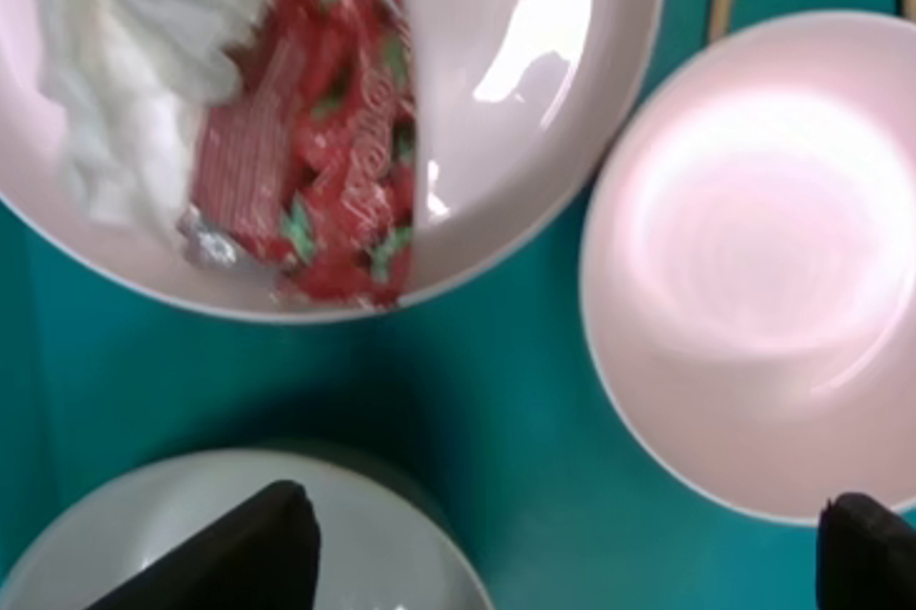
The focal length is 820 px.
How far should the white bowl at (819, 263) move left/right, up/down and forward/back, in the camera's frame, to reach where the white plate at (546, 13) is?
3.0 inches to the left; 2.7 inches up; 0.3 inches back

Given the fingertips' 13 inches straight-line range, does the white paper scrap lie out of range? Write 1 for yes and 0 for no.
0

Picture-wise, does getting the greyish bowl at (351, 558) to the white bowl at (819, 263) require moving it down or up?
up

